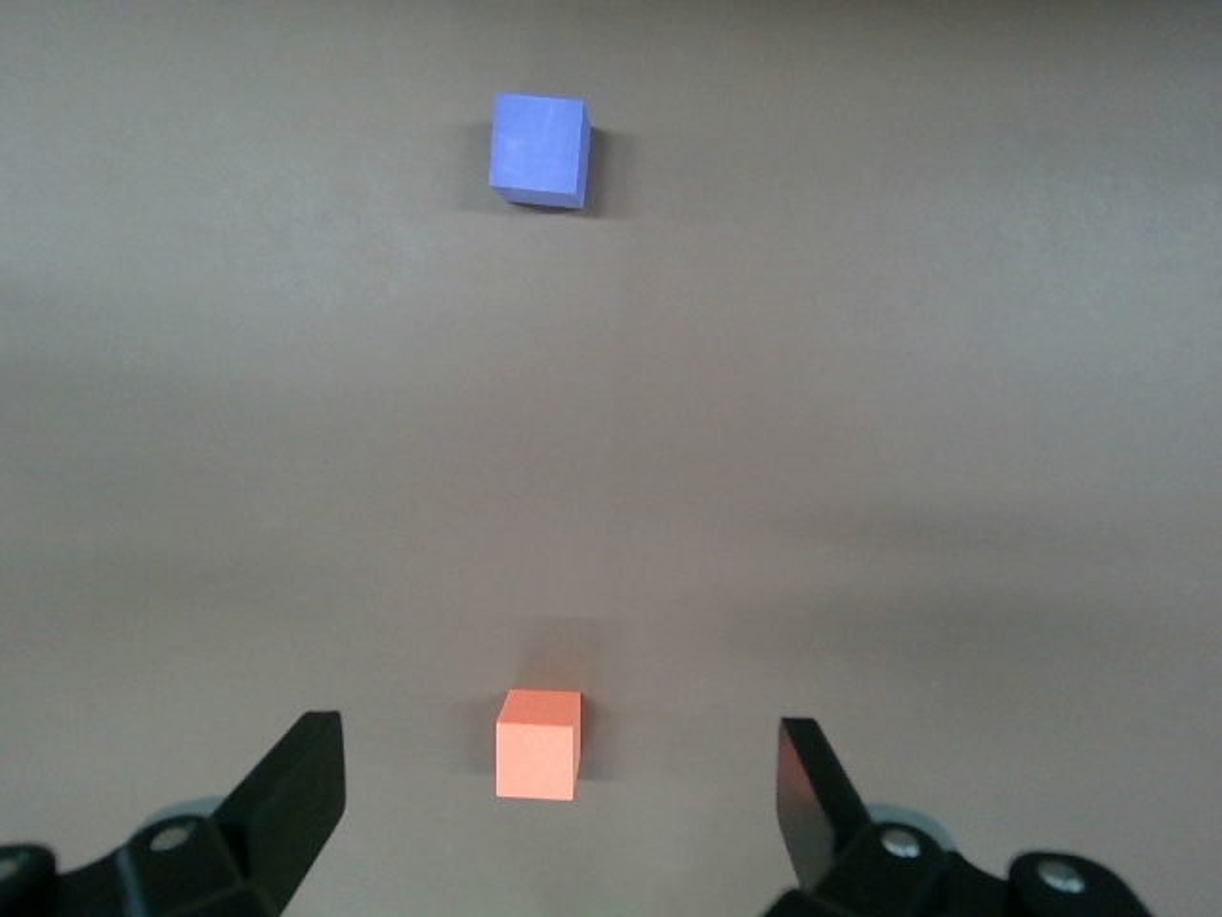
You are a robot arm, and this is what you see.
Q1. Who's farther from the camera here, the violet-purple block seen at (x=539, y=148) or the bright orange block seen at (x=539, y=744)? Answer in JSON.
A1. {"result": "bright orange block"}

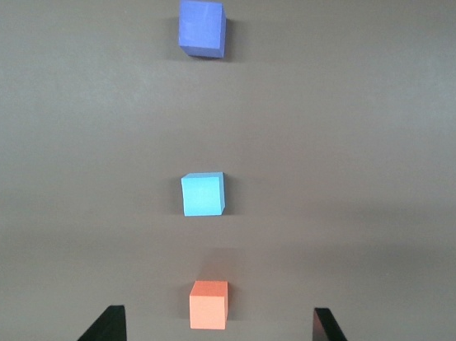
Q2. Who's farther from the camera here, the orange block seen at (x=209, y=304) or the purple block seen at (x=202, y=28)? Answer in JSON.
A2. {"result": "orange block"}

